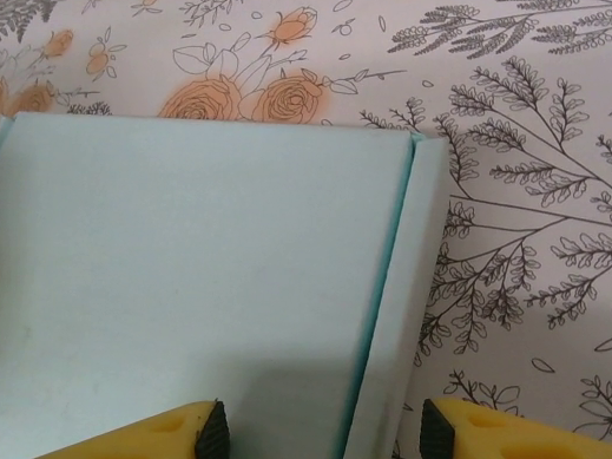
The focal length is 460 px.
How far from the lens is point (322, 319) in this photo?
0.100 m

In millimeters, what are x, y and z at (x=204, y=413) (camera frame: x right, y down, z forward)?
(-18, 33, 82)

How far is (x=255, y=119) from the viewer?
0.182 meters

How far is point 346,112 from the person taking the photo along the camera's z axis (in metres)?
0.168

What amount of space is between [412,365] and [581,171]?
0.244ft

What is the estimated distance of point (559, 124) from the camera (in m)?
0.138

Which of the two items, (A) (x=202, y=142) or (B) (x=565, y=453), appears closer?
(B) (x=565, y=453)

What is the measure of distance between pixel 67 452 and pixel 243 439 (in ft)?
0.121

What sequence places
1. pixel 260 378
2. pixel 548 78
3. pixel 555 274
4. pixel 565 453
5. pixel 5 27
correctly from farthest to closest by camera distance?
pixel 5 27, pixel 548 78, pixel 555 274, pixel 260 378, pixel 565 453

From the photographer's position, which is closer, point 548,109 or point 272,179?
point 272,179

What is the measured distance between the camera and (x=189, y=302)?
113 millimetres

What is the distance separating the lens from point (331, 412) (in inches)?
3.64

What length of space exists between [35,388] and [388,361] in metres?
0.091

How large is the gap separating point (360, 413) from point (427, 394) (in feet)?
0.125

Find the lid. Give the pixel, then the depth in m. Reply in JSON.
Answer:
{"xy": [177, 260], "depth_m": 0.119}

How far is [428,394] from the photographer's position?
0.399 ft

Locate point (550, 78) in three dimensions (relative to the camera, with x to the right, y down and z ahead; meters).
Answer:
(0.078, -0.048, 0.145)

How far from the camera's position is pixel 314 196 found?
0.370 ft
